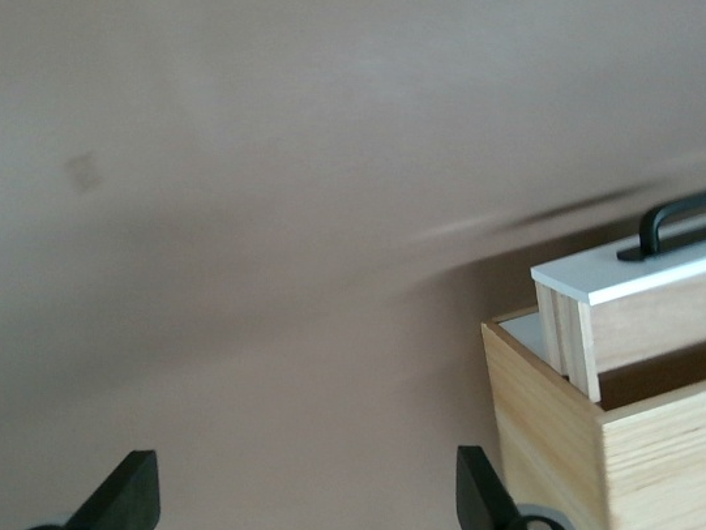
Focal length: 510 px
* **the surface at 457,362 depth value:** 550 millimetres
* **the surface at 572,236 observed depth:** 537 millimetres
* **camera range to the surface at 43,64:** 413 millimetres
